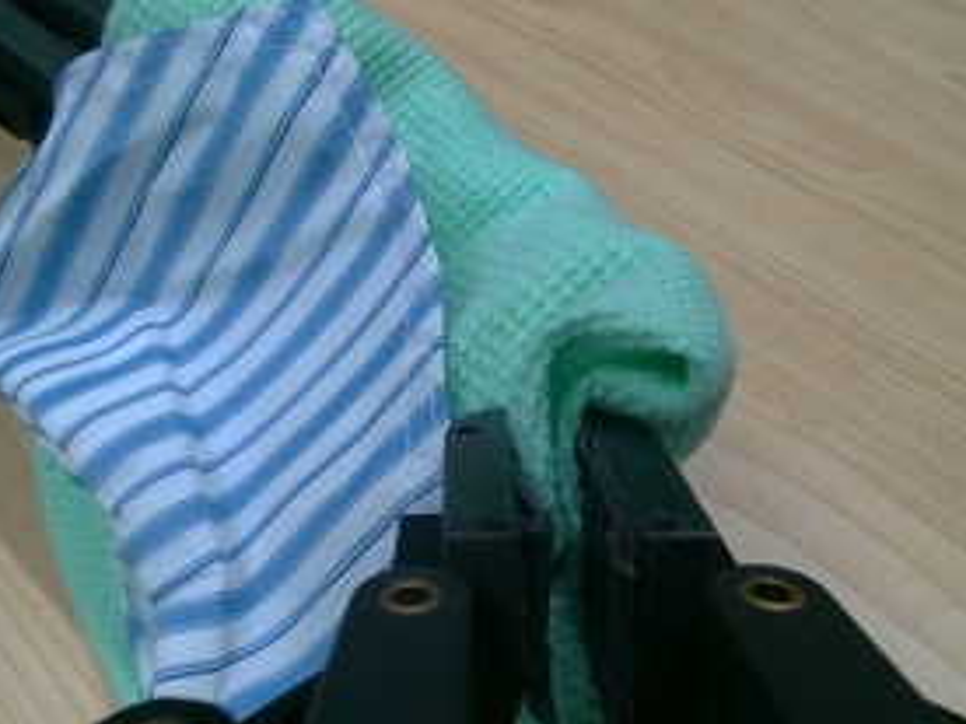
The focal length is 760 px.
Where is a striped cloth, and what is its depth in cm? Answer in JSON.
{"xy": [187, 306], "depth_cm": 14.4}
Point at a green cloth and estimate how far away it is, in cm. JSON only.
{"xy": [579, 302], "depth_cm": 9.7}
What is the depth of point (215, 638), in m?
0.110
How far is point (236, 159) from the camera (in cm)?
13.1
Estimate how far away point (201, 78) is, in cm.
12.4
